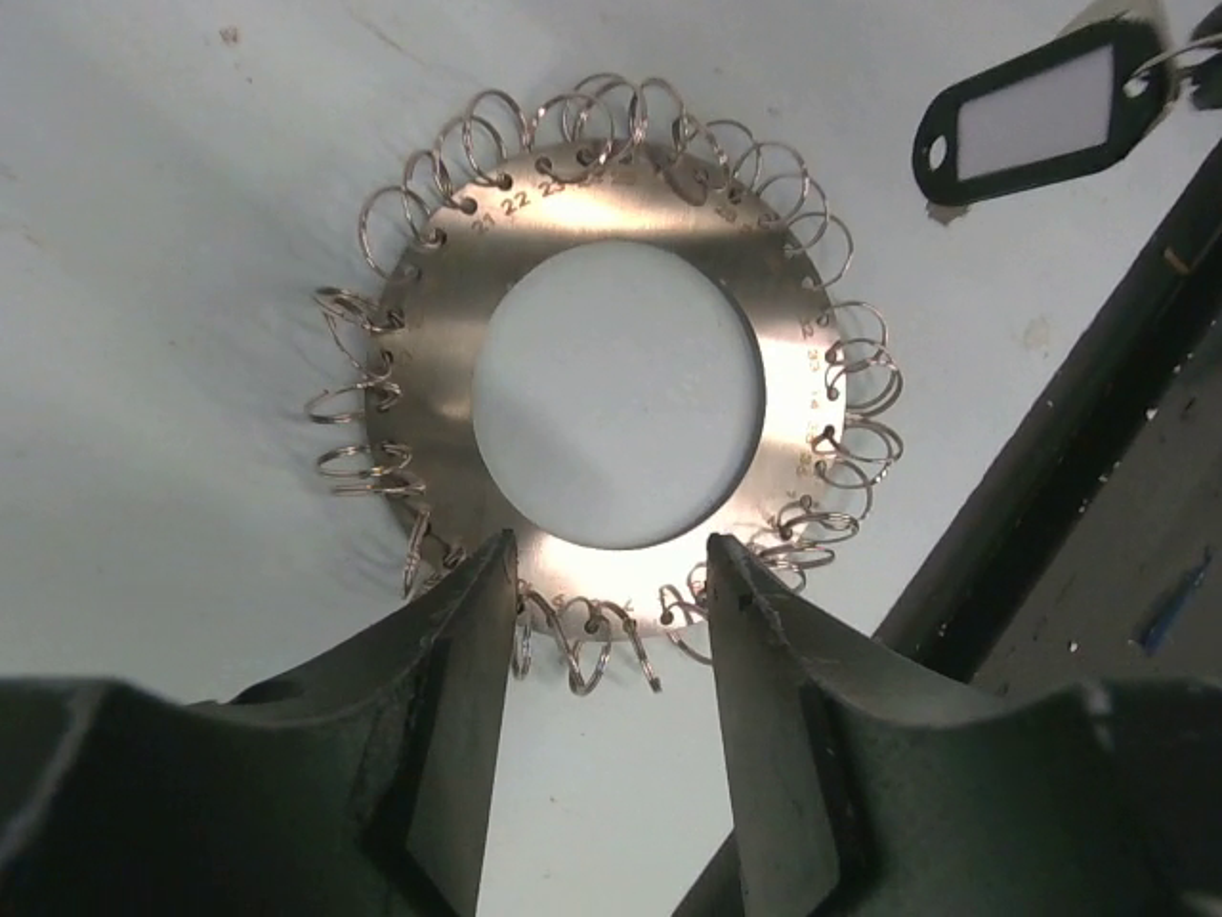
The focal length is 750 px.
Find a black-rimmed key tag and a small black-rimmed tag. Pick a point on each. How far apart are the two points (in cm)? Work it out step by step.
Black-rimmed key tag: at (1058, 113), depth: about 12.3 cm
Small black-rimmed tag: at (1135, 109), depth: about 11.2 cm
Offset in the image plane: about 0.7 cm
Depth offset = 12.3 - 11.2 = 1.1 cm
Distance = sqrt(offset in the image plane^2 + depth offset^2) = sqrt(0.7^2 + 1.1^2) = 1.3 cm
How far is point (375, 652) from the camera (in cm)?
8.9
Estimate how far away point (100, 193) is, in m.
0.169
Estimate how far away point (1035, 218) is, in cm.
25.1
